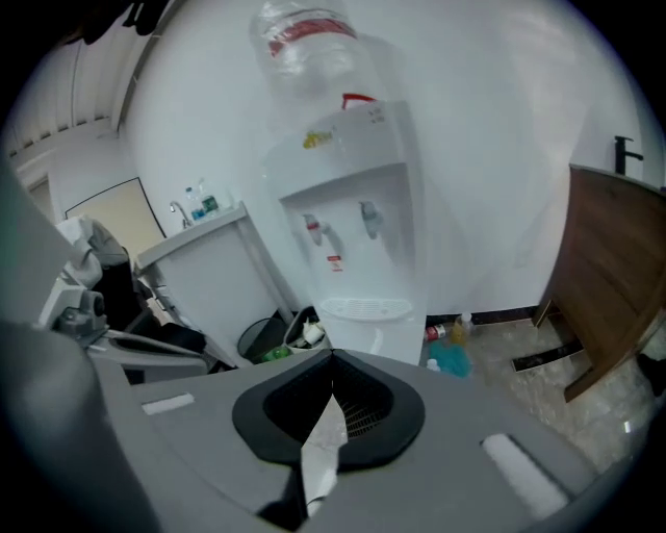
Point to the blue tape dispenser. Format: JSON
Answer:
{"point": null}
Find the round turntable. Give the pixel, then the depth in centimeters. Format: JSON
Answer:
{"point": null, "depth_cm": null}
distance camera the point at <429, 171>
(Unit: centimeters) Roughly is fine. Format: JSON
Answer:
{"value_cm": 38}
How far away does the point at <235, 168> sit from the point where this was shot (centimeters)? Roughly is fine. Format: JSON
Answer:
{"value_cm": 53}
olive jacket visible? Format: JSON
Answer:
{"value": false}
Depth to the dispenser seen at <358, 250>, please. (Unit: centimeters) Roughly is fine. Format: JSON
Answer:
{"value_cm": 32}
